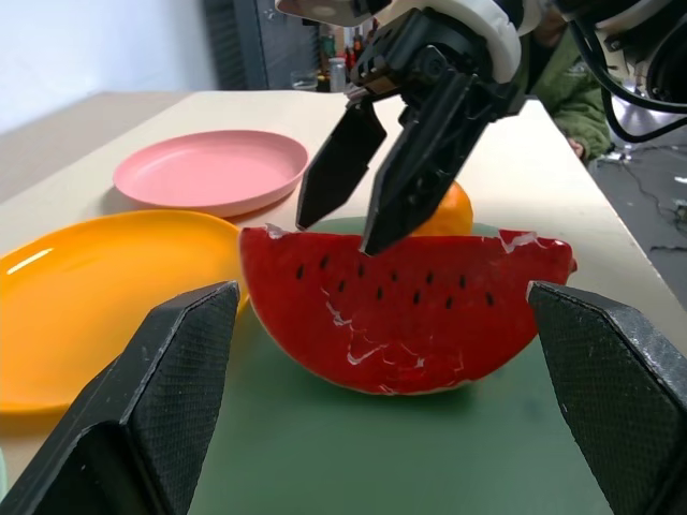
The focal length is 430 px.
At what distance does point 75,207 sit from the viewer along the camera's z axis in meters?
0.41

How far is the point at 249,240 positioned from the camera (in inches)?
8.24

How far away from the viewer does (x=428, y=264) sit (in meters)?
0.20

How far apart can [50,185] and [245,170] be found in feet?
0.71

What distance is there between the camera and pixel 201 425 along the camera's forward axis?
0.08 meters

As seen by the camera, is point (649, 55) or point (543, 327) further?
point (649, 55)

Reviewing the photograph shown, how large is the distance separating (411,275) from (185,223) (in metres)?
0.22

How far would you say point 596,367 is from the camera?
0.07m

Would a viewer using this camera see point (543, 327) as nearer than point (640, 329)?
No

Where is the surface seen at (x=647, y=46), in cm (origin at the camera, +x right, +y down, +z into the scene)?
(17.8, -12.4, 24.4)

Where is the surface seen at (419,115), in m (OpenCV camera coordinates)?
(0.027, -0.052, 0.153)

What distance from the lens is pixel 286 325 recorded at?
8.33 inches

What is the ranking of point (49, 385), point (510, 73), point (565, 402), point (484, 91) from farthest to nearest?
point (49, 385) > point (510, 73) > point (484, 91) > point (565, 402)

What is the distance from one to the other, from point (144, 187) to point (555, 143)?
1.552ft

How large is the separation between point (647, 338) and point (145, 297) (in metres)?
0.29

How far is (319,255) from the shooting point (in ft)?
0.67

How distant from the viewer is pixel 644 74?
0.25 metres

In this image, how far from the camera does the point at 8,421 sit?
8.35 inches

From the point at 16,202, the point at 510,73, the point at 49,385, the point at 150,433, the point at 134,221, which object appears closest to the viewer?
the point at 150,433

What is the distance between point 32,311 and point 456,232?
0.29 meters

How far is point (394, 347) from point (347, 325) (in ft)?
0.08

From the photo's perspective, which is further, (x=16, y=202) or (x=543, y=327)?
(x=16, y=202)

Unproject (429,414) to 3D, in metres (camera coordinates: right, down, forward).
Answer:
(0.042, 0.077, 0.207)
